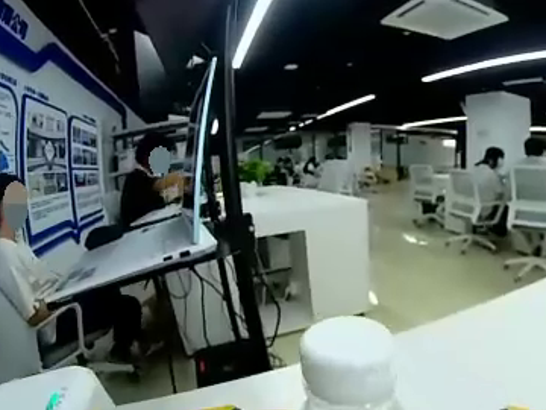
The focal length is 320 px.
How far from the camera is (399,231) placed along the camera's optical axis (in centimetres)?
396.9

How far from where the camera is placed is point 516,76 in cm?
386.0

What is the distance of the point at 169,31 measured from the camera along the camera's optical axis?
2.215 feet

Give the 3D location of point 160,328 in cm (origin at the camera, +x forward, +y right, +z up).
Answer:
(192.4, -78.7, -74.7)

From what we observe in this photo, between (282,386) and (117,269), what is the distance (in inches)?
10.44

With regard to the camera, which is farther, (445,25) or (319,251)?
(445,25)

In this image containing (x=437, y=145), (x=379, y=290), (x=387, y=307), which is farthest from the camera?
(x=437, y=145)

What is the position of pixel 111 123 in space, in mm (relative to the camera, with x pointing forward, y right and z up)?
(4196, -2421, 1256)

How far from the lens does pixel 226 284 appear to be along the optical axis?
4.693 feet

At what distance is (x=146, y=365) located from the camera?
1654 mm

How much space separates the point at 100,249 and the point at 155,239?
14.7 centimetres

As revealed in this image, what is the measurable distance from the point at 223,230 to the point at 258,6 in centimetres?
295.2

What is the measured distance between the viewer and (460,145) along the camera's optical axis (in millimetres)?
4601

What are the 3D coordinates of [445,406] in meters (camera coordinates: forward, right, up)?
(0.231, 0.158, -0.193)

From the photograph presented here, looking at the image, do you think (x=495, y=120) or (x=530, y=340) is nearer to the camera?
(x=530, y=340)

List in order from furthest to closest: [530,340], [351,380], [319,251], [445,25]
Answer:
[445,25] > [319,251] > [530,340] > [351,380]

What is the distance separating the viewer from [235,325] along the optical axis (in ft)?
4.87

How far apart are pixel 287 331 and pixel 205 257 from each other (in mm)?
1600

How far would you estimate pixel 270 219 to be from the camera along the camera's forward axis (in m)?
1.78

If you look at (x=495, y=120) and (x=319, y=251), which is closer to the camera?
(x=319, y=251)

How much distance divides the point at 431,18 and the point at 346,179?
202.6 cm

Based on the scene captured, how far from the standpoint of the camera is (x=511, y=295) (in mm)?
427

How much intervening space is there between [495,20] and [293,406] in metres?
3.73
